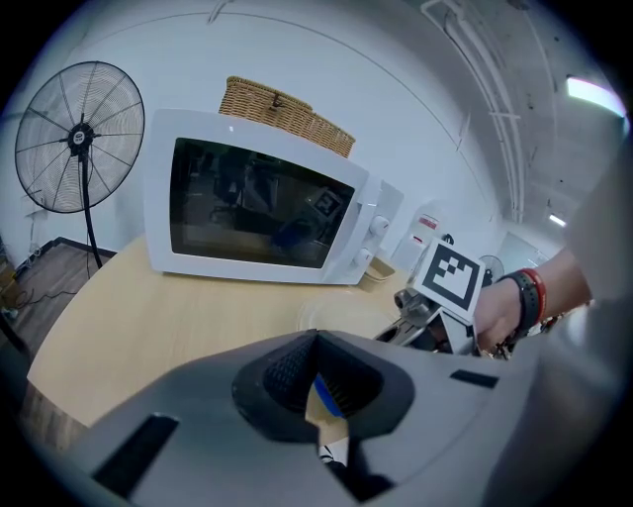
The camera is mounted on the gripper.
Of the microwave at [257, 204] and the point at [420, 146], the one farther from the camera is the point at [420, 146].
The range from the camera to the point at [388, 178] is 117.4 cm.
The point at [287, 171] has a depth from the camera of 19.0 cm.
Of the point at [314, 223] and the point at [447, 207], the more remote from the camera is the point at [447, 207].
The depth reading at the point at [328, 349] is 6.8 cm.
